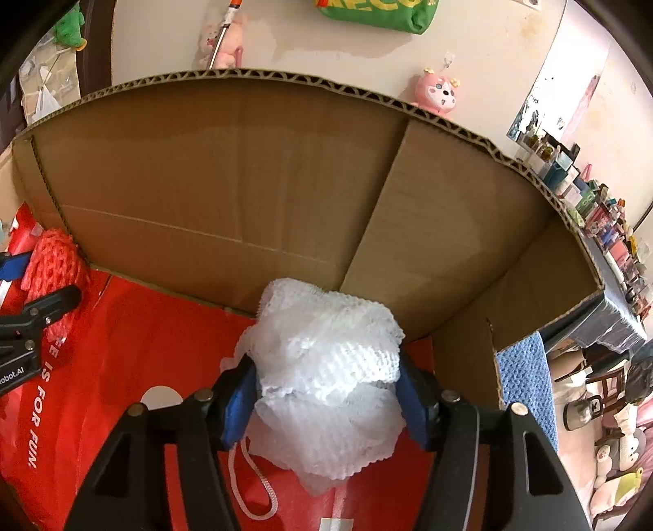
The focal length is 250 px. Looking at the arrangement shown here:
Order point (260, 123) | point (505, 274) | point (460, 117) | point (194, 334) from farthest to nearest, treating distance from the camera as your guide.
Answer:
1. point (460, 117)
2. point (194, 334)
3. point (505, 274)
4. point (260, 123)

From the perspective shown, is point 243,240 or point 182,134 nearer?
point 182,134

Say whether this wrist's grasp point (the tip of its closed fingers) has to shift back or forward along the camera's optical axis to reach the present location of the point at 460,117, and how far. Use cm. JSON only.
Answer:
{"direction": "forward", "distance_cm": 51.5}

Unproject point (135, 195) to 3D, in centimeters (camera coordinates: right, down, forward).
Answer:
(-8.7, -4.0, 8.4)

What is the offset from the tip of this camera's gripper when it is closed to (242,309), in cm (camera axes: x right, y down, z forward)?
(-5.5, -2.0, 2.3)

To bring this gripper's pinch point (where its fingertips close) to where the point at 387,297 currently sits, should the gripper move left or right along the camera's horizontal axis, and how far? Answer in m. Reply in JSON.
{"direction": "right", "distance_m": 0.028}

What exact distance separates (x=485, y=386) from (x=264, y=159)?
121 millimetres

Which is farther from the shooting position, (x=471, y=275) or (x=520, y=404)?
(x=471, y=275)

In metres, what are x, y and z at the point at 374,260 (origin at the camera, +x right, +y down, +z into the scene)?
(0.019, -0.009, 0.098)

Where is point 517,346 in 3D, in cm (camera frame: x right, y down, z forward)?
(19.0, 6.3, 19.0)

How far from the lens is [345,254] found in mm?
99

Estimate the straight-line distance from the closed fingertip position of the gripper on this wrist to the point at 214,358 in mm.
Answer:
69

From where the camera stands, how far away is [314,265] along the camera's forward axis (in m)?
0.107

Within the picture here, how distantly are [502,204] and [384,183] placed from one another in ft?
0.137

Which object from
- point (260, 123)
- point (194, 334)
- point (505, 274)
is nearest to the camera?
point (260, 123)

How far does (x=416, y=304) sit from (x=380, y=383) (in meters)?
0.045

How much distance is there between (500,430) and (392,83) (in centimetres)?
90.2

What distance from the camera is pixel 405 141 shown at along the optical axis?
0.191ft

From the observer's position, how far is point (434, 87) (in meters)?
0.529

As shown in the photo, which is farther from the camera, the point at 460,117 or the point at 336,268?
the point at 460,117

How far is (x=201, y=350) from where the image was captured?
135mm

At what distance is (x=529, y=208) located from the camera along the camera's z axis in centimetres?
6.2

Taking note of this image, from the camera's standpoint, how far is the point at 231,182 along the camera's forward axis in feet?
0.254

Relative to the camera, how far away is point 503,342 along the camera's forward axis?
0.085 metres

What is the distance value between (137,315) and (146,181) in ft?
0.331

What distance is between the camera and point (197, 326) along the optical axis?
143 millimetres

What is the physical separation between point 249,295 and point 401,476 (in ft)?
0.445
